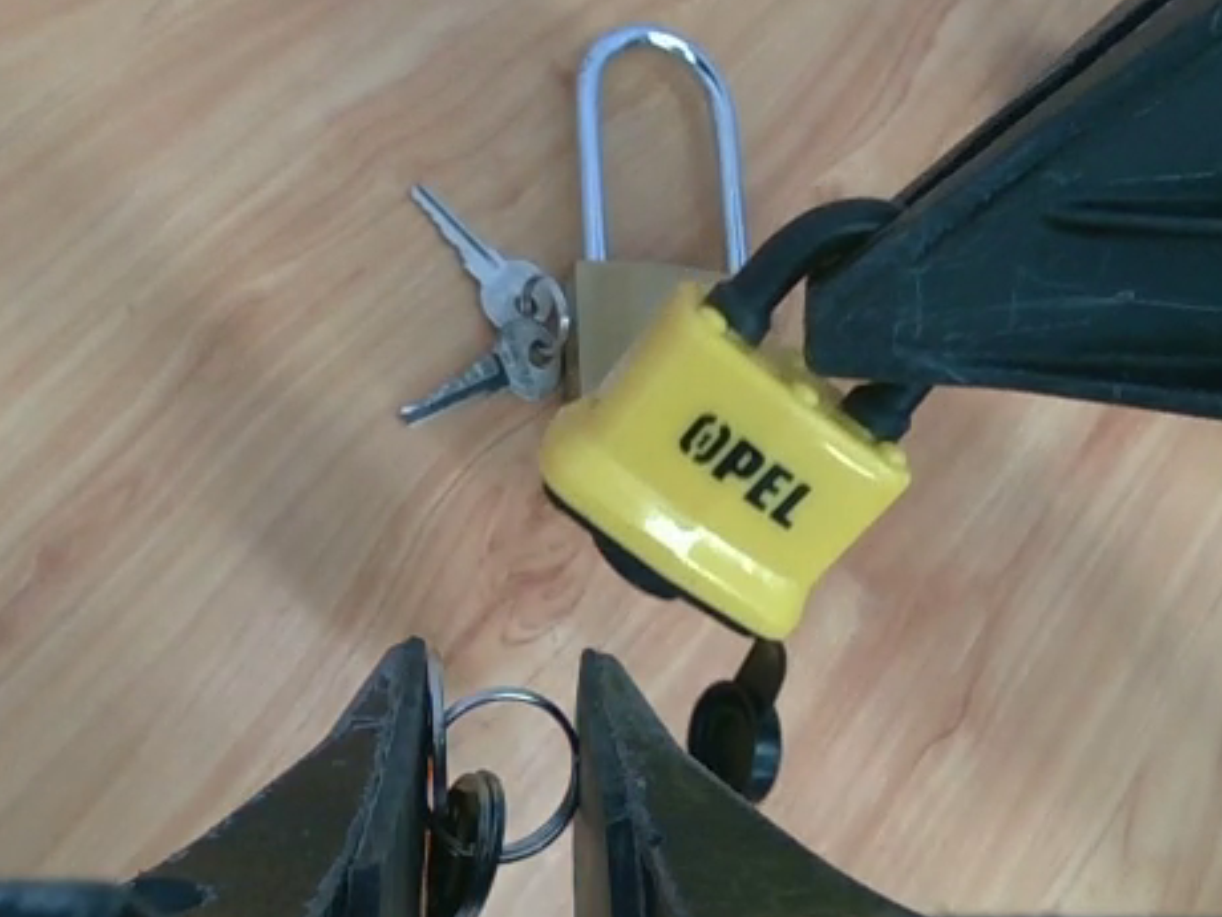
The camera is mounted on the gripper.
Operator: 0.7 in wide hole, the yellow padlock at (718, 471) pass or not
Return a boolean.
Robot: false
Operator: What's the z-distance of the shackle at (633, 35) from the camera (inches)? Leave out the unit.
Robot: 11.7
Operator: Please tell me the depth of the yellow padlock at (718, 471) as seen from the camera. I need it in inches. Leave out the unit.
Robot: 6.7
